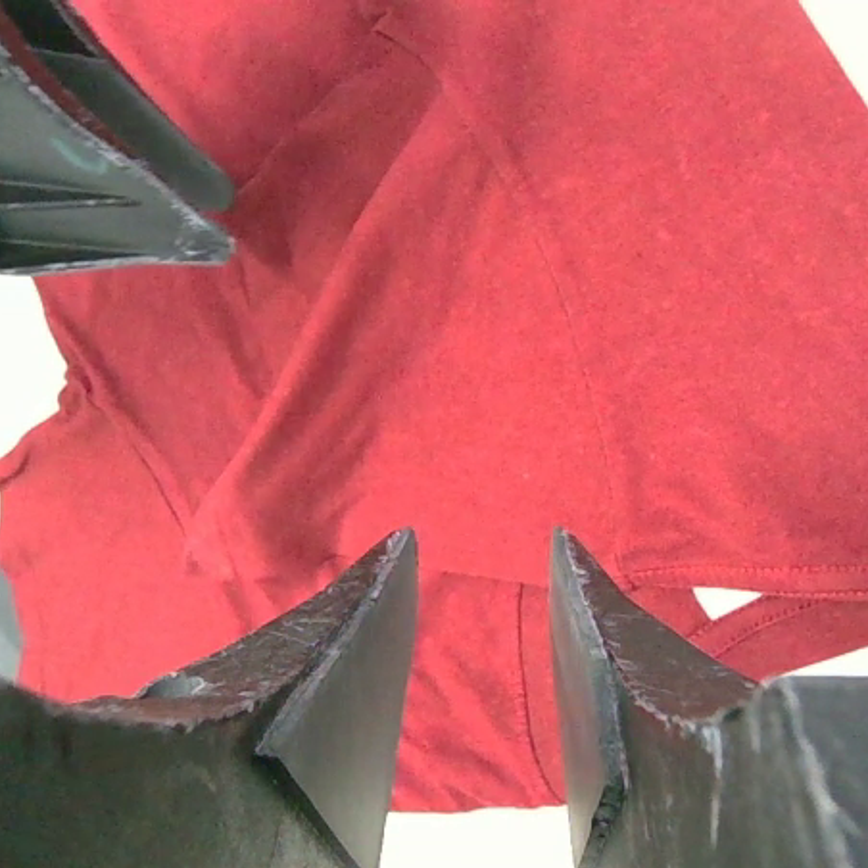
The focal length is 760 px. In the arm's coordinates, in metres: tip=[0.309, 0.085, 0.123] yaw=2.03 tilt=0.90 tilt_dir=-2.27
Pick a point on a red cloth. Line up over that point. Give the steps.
Red cloth: pixel (600, 269)
Where the gripper would land: (644, 491)
Gap right in the image ~ -0.014 m
Gap up in the image ~ 0.071 m
Image right, in the arm's axes = (cos(yaw), sin(yaw)) = (cos(2.03), sin(2.03)) = (-0.443, 0.896)
Image up, in the arm's axes = (-sin(yaw), cos(yaw)) = (-0.896, -0.443)
Move = gap right * image right + gap up * image up = -0.014 * (-0.443, 0.896) + 0.071 * (-0.896, -0.443) = (-0.057, -0.044) m
Target = tip + move = (0.309, 0.085) + (-0.057, -0.044) = (0.252, 0.041) m
Length of the move = sqrt((-0.057)**2 + (-0.044)**2) = 0.072 m
Lined up to begin with (within 0.02 m)? 0.072 >= 0.02, so no
